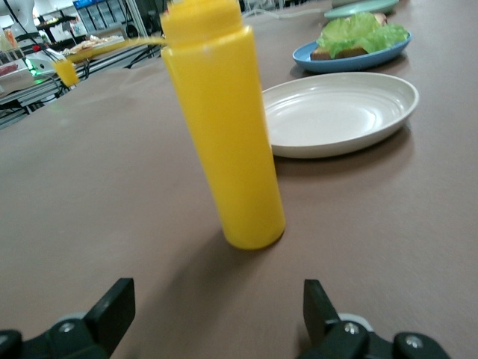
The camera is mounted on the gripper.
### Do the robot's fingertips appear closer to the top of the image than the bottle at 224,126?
No.

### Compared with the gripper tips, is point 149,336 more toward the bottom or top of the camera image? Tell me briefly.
Point 149,336 is closer to the bottom edge than the gripper tips.

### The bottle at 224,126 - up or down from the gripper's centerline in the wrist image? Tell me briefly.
Direction: up.

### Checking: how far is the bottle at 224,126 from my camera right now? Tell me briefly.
The camera is 14.5 cm from the bottle at 224,126.

